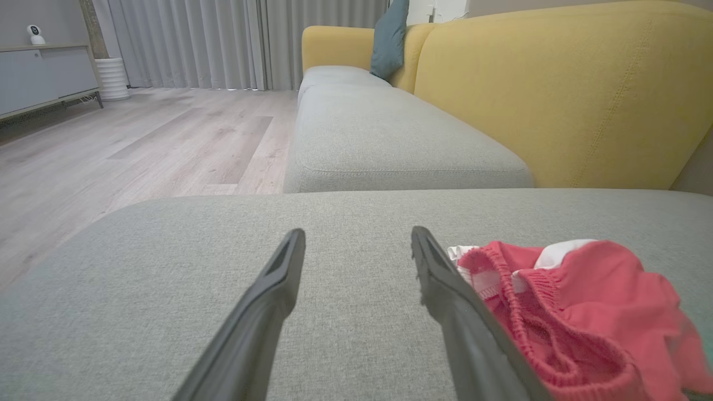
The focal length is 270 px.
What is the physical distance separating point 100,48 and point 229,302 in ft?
11.273

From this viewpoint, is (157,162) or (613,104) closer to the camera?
(613,104)

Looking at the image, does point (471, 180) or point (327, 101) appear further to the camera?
point (327, 101)

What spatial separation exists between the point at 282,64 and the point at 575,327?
12.182ft

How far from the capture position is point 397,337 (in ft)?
0.608

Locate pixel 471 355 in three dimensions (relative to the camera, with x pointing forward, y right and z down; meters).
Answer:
(0.061, 0.026, 0.033)

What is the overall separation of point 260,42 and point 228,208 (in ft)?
11.244

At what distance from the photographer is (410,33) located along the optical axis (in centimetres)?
154.8

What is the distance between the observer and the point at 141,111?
85.53 inches

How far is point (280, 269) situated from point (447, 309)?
4.9 centimetres

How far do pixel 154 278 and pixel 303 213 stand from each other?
0.514ft

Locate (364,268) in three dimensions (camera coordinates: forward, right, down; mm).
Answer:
(239, 7, 49)

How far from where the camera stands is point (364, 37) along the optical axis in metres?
2.354

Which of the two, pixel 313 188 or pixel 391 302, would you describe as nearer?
pixel 391 302

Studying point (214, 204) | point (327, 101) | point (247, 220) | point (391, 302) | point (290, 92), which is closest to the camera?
point (391, 302)

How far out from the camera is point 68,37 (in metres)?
2.109

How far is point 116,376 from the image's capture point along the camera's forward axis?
0.520 feet

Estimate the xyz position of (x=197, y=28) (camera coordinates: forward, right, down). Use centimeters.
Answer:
(289.2, -173.9, -202.6)

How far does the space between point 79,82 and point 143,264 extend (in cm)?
279.4

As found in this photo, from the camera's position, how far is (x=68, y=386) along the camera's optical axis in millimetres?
152

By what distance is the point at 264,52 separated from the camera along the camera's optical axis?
10.231 ft

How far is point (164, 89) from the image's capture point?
299.4 cm

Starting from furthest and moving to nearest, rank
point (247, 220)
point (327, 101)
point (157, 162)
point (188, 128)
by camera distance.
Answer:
point (188, 128), point (157, 162), point (327, 101), point (247, 220)
